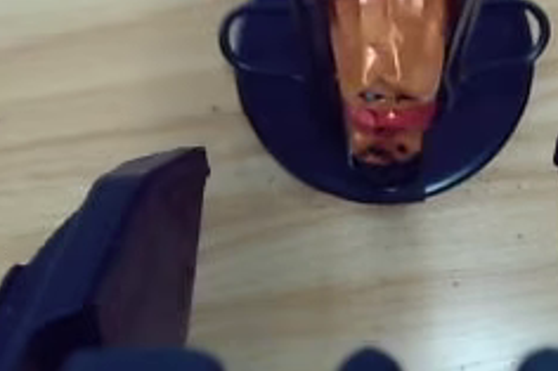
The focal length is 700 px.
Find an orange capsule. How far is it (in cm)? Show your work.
Location: (384, 60)
Endpoints: (337, 73), (443, 66)
Apparent size = √((443 - 337)² + (73 - 66)²) = 106 px
Actual size ≈ 2.5 cm
Distance = focal length × actual size / apparent size = 700 × 2.5 / 106 = 16.5 cm
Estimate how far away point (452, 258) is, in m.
0.252
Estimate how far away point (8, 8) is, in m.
0.270
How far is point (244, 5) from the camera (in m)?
0.261
